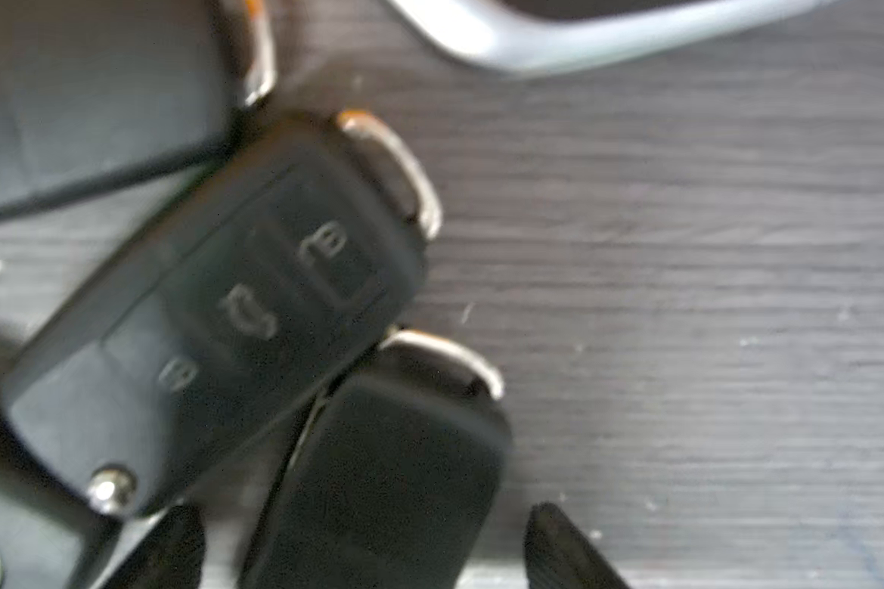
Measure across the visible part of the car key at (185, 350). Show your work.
Physical size ~ 6.8 cm
Endpoints: (50, 470), (410, 153)
Apparent size = sqrt((410 - 50)**2 + (470 - 153)**2) = 480 px
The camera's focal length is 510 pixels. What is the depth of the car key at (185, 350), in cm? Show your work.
Distance = focal length * physical size / apparent size = 510 * 6.8 / 480 = 7.2 cm
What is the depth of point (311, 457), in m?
0.078
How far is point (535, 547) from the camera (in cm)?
9.0
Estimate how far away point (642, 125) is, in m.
0.081
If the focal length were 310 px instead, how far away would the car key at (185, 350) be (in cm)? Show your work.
Distance = focal length * physical size / apparent size = 310 * 6.8 / 480 = 4.4 cm
